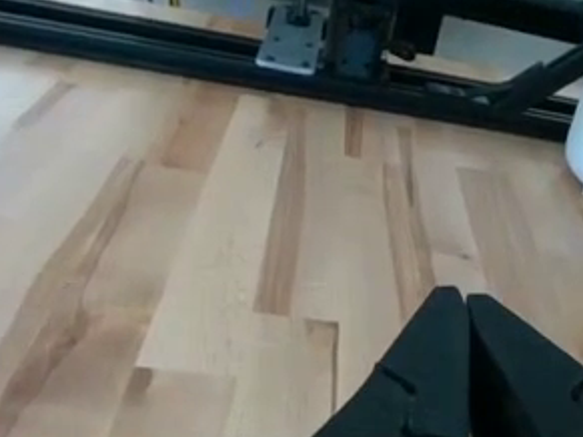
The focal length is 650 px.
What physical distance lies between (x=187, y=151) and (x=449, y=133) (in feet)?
0.726

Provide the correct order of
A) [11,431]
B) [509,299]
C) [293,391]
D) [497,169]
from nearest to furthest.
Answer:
[11,431] < [293,391] < [509,299] < [497,169]

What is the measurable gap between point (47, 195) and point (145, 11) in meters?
0.329

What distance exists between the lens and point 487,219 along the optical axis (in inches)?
16.97

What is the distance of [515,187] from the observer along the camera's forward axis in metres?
0.476

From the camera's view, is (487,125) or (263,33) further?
(263,33)

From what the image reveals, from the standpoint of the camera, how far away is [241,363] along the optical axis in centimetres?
30.1

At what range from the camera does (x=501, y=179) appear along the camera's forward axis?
0.482 metres

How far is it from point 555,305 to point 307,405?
0.168m

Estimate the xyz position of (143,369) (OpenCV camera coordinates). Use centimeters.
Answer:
(-6.1, 6.4, 29.3)

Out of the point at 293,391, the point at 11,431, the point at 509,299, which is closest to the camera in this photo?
the point at 11,431

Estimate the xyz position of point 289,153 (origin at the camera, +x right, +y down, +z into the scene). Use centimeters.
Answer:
(0.1, -4.7, 47.2)

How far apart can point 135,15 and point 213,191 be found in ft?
0.997

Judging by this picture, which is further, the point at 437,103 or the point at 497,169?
the point at 437,103

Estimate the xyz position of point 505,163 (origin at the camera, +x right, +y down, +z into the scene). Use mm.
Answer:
(174, -45, 506)

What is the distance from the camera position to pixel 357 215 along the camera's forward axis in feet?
1.365

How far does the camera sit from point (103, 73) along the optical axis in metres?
0.542

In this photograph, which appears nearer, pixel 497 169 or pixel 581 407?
pixel 581 407

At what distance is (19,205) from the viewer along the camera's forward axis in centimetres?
38.2

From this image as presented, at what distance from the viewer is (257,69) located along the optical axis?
0.553 m

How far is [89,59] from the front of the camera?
0.559 metres

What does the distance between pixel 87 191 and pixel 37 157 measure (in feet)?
0.160

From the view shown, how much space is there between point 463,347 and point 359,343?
0.243 m
